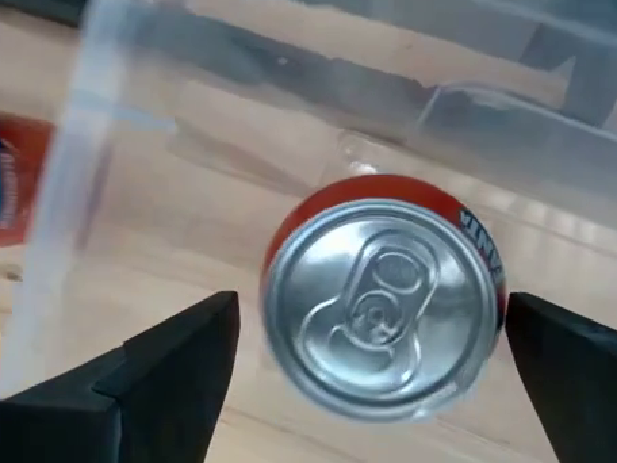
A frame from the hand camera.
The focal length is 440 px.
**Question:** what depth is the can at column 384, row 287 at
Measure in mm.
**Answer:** Looks like 98 mm.

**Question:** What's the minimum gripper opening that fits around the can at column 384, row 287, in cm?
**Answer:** Around 5.5 cm across.

